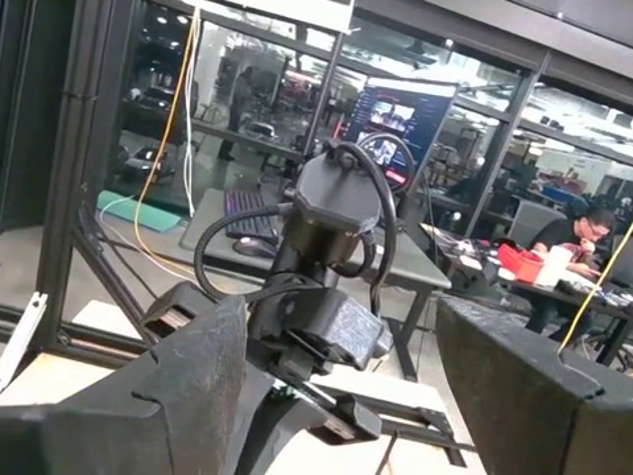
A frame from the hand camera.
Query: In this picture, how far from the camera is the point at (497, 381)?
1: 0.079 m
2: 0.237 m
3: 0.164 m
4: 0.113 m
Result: 1: 0.079 m
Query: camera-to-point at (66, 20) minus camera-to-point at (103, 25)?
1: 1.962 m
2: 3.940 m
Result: 1: 1.962 m
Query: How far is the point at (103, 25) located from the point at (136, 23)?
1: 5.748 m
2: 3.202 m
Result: 2: 3.202 m
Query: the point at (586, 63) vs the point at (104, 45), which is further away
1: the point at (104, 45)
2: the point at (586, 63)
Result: 2: the point at (586, 63)
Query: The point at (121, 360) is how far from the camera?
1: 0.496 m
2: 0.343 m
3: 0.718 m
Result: 3: 0.718 m
